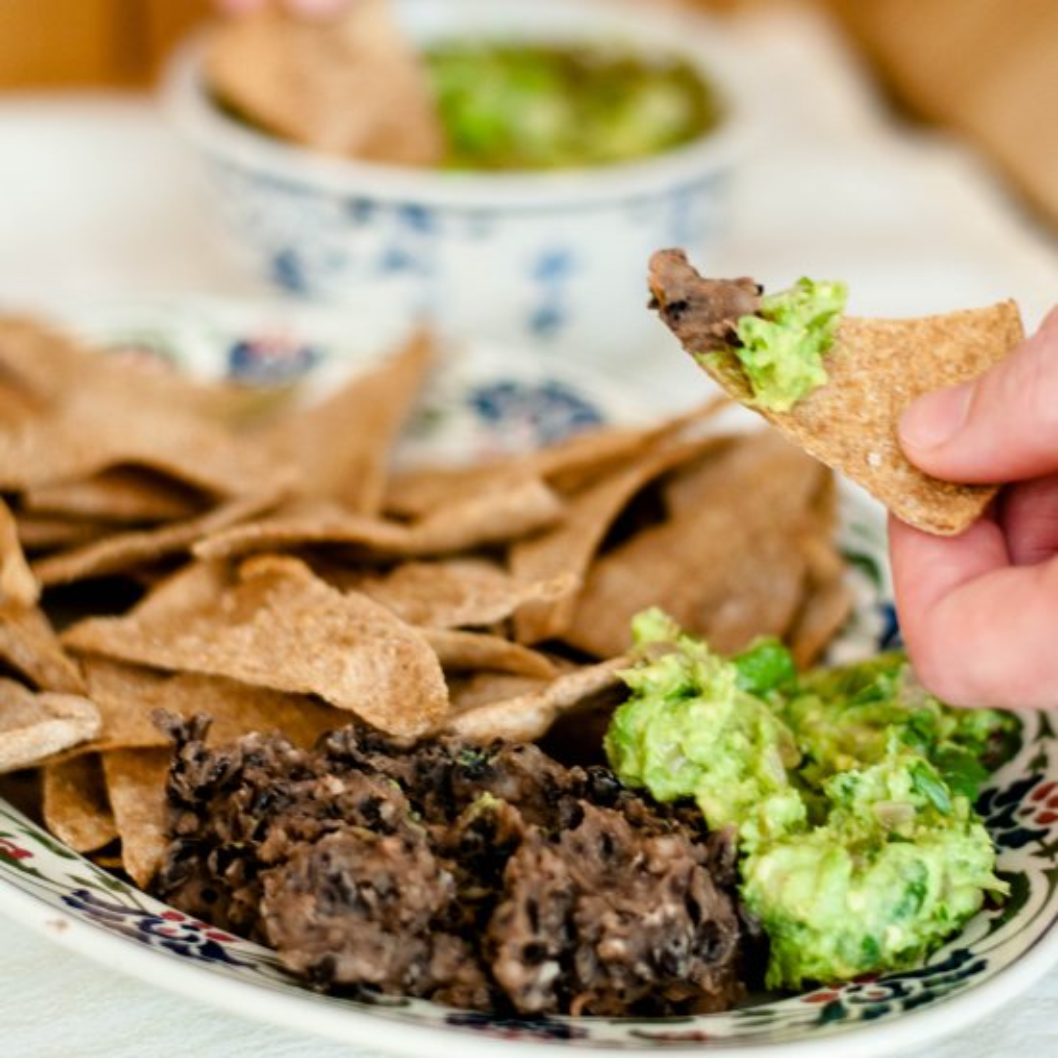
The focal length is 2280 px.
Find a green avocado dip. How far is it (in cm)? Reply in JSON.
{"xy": [818, 795], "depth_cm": 33.4}
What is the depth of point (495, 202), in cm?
50.4
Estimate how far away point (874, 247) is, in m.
0.644
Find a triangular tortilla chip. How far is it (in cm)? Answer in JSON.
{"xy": [287, 645], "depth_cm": 34.8}
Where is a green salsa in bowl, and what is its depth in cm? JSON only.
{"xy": [564, 104], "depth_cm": 58.5}
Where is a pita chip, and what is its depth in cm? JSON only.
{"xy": [855, 385], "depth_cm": 33.9}
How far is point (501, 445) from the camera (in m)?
0.483
